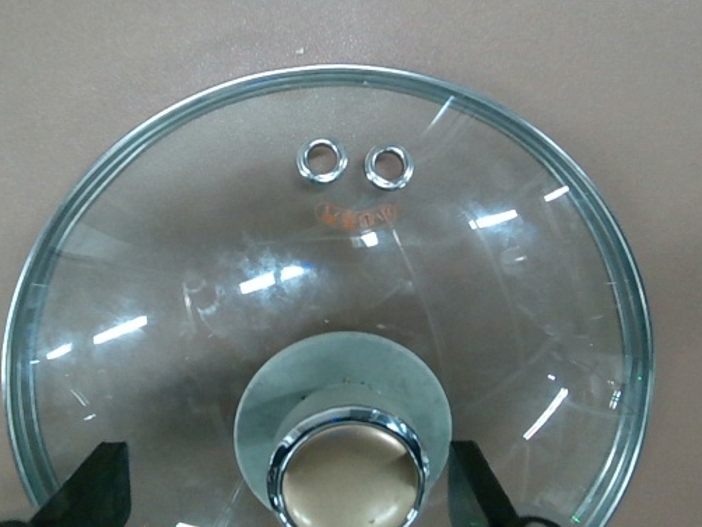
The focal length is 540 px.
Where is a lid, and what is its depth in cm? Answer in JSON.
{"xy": [294, 207], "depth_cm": 19.5}
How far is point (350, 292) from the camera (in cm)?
20.1
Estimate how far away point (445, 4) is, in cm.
18.6
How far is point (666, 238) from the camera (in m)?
0.204
